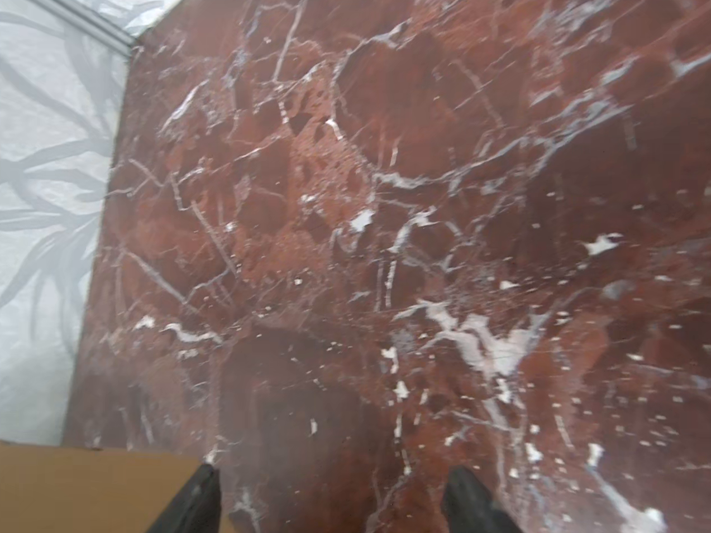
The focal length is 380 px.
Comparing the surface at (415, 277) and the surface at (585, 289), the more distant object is the surface at (415, 277).
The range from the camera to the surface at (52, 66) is 24.6 in.
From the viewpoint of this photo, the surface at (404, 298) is 10.7 in away.
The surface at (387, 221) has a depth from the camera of 11.4 in.
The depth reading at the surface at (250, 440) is 13.1 in.
